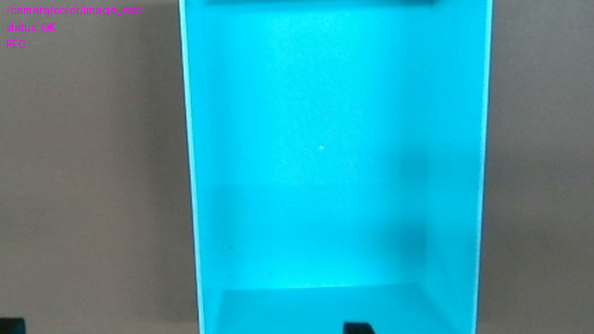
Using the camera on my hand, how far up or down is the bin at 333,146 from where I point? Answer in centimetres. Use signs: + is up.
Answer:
+0.5
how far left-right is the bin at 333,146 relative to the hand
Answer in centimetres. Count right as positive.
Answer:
+12.3
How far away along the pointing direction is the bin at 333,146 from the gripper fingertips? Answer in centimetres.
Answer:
38.0
